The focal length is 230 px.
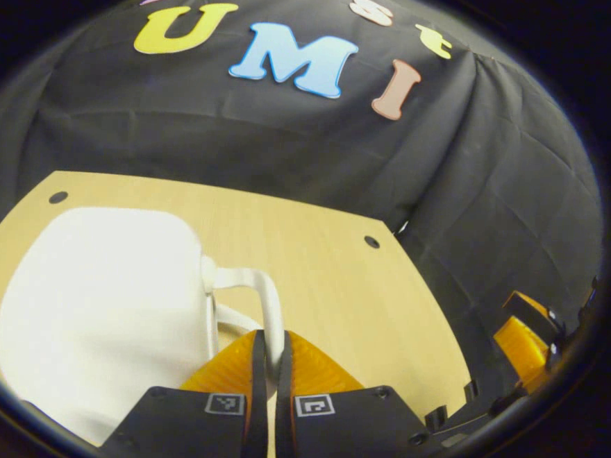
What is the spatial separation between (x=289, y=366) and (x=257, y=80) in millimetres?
815

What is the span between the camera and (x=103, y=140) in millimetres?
511

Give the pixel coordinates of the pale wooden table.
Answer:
[329,292]

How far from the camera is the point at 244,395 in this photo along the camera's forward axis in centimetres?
6.2

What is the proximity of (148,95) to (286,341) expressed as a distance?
0.87m

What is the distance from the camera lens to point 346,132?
768 millimetres

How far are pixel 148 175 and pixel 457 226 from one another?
134.7 centimetres

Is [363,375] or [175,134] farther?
[175,134]

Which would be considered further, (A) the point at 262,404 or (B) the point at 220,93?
(B) the point at 220,93

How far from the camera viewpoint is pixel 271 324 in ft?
0.42

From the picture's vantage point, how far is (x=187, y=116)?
588mm

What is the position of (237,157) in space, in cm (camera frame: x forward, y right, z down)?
(73.6, -23.5, -29.8)

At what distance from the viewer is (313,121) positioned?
716 mm

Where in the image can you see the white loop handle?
(263,299)

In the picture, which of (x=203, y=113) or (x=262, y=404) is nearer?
(x=262, y=404)

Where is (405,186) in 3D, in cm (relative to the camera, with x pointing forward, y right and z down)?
(98.1, 48.9, -23.5)

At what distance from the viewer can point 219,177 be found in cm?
76.4

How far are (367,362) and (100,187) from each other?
0.75 metres

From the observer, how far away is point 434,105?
71.9 cm
